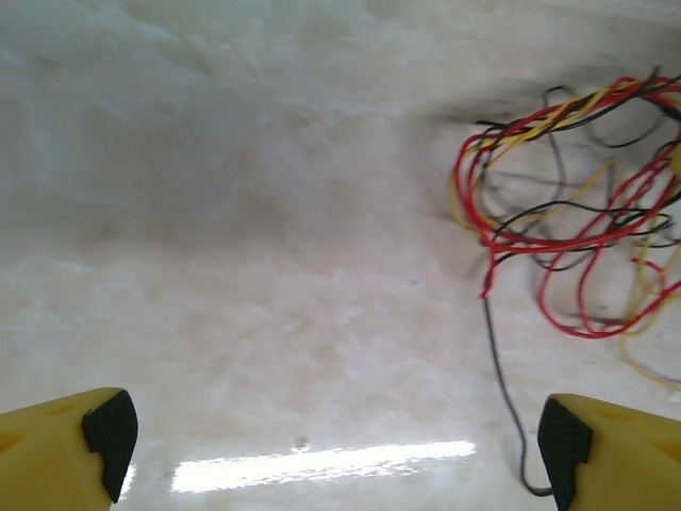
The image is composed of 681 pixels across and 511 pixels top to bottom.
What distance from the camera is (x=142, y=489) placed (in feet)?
0.653

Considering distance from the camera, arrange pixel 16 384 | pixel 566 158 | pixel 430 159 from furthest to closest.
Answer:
1. pixel 566 158
2. pixel 430 159
3. pixel 16 384

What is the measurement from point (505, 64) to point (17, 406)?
0.324m

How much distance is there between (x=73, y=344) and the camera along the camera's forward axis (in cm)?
19.4

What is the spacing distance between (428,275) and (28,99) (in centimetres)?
22.0

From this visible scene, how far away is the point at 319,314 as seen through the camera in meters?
0.225

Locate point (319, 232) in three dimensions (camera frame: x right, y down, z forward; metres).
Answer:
(-0.007, -0.014, 0.227)

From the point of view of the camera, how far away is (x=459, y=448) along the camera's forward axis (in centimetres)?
24.4

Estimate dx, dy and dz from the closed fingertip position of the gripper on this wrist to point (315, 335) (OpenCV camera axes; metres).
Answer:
(-0.010, 0.007, 0.130)

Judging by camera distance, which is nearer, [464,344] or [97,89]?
[97,89]

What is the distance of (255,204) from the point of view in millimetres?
218

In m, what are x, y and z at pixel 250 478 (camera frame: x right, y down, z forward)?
(-0.042, 0.112, 0.212)

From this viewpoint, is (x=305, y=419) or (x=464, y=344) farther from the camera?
(x=464, y=344)

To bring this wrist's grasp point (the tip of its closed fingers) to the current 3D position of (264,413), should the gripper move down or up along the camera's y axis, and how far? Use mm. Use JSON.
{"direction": "down", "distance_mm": 45}

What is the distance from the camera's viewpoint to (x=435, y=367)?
0.242 meters

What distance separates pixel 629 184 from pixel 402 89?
173 mm

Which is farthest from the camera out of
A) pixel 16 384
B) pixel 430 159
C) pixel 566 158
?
pixel 566 158

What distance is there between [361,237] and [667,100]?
0.234 m

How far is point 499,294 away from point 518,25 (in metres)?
0.173

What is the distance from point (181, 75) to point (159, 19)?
0.097ft

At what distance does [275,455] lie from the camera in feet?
0.709

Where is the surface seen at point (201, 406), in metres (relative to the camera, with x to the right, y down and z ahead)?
(-0.066, 0.073, 0.208)

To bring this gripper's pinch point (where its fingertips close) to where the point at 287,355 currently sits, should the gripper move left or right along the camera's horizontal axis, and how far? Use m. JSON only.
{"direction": "left", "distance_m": 0.025}

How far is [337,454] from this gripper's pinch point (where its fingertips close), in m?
0.149

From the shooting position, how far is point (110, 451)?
0.281 ft

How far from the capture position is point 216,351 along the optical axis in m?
0.210

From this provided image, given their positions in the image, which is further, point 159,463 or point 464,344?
point 464,344
